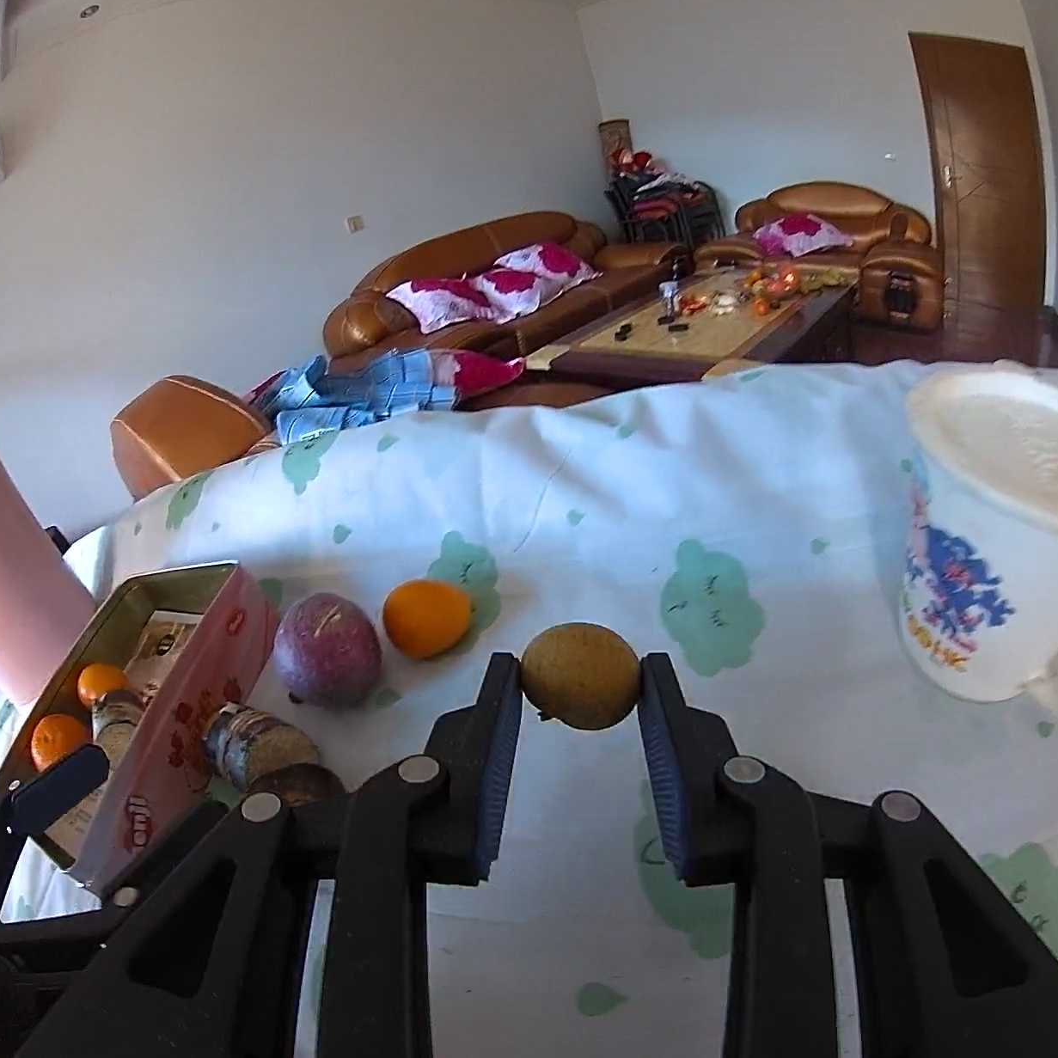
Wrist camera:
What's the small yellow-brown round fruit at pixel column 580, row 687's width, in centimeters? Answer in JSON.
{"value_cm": 2.7}
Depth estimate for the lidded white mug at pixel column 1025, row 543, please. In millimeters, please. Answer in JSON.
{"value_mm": 105}
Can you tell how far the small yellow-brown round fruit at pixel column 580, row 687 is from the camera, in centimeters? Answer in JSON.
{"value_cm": 10.9}
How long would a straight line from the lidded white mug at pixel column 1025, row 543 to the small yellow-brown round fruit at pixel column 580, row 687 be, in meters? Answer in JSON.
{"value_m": 0.125}
